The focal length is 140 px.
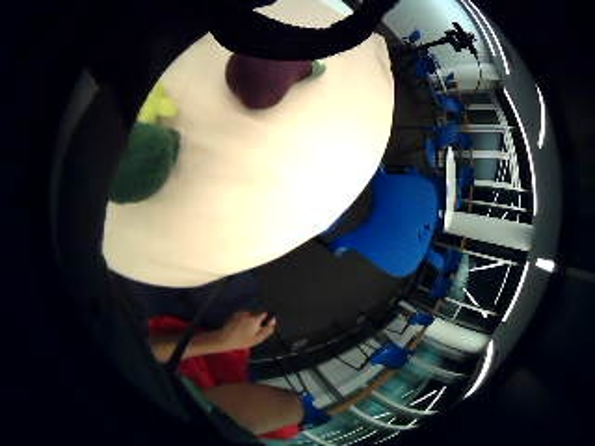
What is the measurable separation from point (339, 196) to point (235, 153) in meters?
0.204

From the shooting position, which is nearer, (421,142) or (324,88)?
(324,88)

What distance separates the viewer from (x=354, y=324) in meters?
1.622

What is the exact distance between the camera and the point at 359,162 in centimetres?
29.2

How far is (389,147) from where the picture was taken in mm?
1387

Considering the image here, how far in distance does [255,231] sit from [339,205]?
0.173m

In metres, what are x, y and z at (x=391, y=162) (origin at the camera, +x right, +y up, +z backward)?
(1.039, 0.607, -1.398)

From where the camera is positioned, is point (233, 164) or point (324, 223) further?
point (324, 223)

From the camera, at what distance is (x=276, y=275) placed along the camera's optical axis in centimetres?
122.4

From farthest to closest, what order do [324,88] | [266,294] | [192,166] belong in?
[266,294]
[324,88]
[192,166]

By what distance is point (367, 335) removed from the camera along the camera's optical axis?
1684 mm

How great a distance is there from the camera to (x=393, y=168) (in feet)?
4.406

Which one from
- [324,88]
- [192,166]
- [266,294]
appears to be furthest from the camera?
[266,294]

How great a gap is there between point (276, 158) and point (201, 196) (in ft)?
0.411

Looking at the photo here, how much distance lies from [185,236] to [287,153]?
0.206m

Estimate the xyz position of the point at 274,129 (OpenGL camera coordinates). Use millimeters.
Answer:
(-44, 136, -199)

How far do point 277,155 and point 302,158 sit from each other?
42 millimetres

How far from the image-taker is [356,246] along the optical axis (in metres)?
0.555

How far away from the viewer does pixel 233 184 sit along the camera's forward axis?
0.623 feet

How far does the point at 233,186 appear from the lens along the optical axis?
19.0cm

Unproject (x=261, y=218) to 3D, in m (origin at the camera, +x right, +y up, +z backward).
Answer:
(-0.064, -0.006, -0.215)

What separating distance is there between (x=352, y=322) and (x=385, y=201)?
1955mm

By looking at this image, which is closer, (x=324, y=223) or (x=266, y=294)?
(x=324, y=223)
